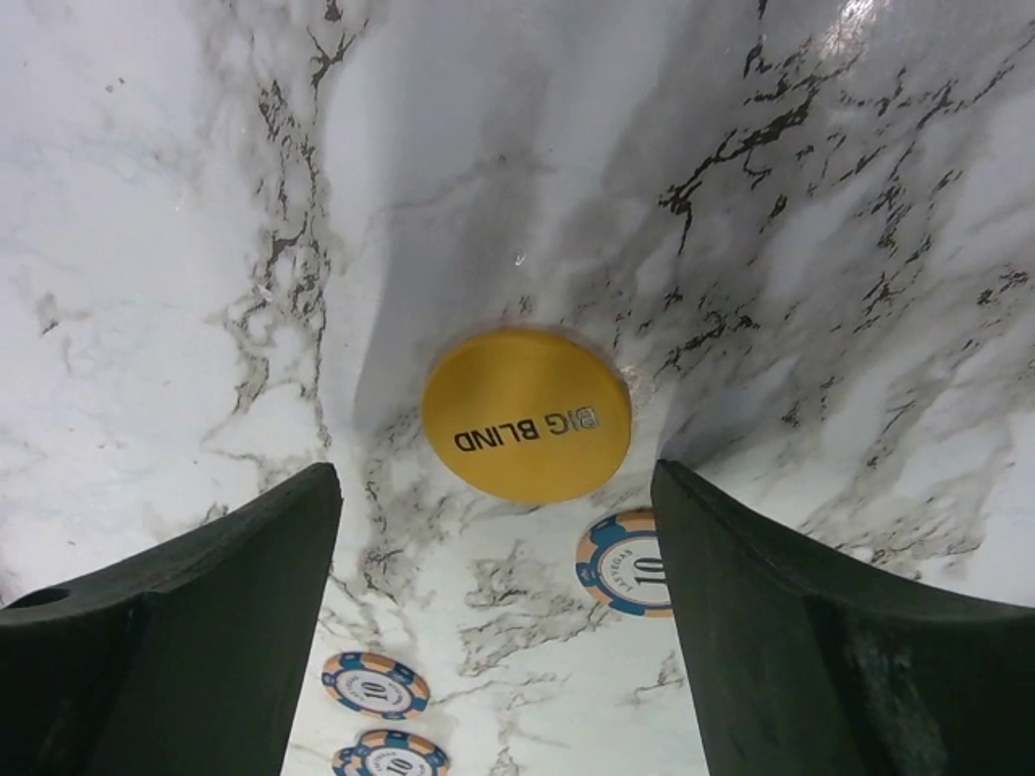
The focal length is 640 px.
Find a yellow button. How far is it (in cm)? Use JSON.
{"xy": [526, 413], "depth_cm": 14.1}
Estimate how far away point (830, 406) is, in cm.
13.1
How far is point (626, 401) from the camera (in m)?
0.14
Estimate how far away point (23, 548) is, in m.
0.22
